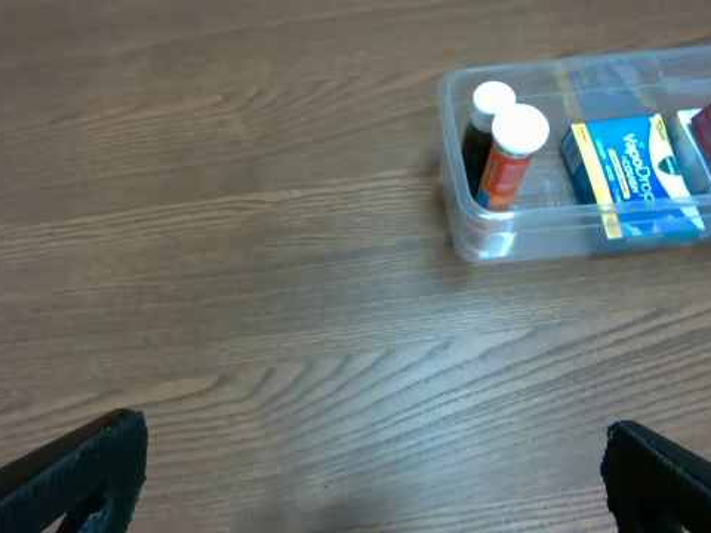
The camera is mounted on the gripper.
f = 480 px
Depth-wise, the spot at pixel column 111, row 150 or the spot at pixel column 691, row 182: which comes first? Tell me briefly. Going with the spot at pixel column 691, row 182.
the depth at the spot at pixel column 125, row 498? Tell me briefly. Depth: 9.0 cm.
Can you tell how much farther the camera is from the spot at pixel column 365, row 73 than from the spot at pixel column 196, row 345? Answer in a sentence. The spot at pixel column 365, row 73 is 10.2 cm farther back.
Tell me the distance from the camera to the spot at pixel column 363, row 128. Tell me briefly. About 46.6 cm.
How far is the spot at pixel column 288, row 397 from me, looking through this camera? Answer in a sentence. That's 37.1 cm.
